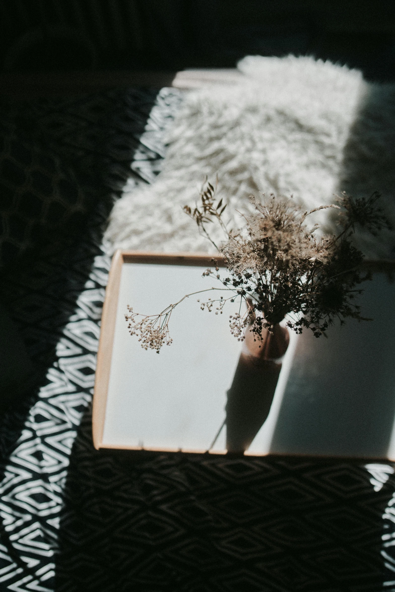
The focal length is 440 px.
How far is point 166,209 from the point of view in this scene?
5.02ft

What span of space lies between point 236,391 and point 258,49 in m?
2.24

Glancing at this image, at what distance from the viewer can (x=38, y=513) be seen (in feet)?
3.33

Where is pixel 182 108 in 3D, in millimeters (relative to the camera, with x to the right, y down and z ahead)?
(-63, -774, 1811)

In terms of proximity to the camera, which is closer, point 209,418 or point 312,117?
point 209,418

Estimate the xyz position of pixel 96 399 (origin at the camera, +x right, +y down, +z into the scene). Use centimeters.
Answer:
(-23, 24, 100)

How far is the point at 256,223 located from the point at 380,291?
621mm

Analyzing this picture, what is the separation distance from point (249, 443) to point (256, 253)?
46cm

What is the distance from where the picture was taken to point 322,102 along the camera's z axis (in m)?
1.80

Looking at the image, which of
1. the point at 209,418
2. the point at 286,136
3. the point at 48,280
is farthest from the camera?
the point at 286,136

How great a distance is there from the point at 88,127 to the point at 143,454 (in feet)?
4.15

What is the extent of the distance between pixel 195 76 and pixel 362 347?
168cm

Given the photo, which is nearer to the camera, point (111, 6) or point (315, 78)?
point (315, 78)

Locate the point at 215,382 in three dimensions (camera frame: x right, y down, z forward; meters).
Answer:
(0.04, 0.20, 1.04)

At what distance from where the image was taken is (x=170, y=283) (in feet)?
3.93

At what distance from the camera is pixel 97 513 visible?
1.01 meters

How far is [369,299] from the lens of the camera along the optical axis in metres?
1.16

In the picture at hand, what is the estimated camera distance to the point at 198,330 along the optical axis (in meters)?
1.11

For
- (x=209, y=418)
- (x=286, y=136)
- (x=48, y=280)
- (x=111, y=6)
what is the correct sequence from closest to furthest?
(x=209, y=418), (x=48, y=280), (x=286, y=136), (x=111, y=6)

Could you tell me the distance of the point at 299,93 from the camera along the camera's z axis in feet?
6.05

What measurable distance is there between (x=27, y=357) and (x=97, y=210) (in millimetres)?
614

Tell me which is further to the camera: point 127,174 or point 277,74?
point 277,74

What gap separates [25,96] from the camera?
2.11m
